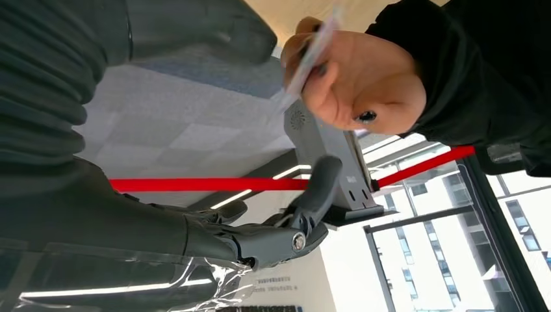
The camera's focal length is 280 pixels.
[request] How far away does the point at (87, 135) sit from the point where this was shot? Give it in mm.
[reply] 2066 mm.
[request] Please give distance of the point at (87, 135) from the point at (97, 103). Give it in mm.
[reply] 467 mm.
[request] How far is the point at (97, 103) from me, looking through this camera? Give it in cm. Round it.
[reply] 174 cm.
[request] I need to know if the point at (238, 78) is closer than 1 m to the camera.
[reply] Nope.
